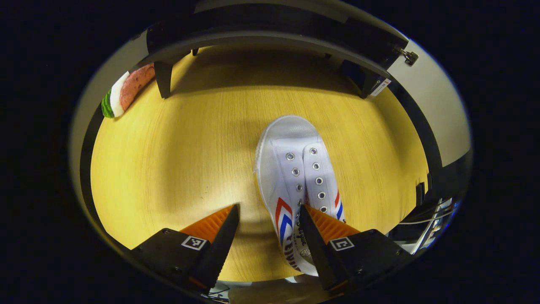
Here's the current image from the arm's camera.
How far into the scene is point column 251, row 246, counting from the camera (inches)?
About 5.2 inches.
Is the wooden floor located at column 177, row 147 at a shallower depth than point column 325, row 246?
No.
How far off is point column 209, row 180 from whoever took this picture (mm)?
About 154 millimetres.
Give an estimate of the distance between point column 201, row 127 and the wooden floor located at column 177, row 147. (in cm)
About 5.0 centimetres.
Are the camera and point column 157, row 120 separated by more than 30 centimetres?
No.
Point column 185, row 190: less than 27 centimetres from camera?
Yes.
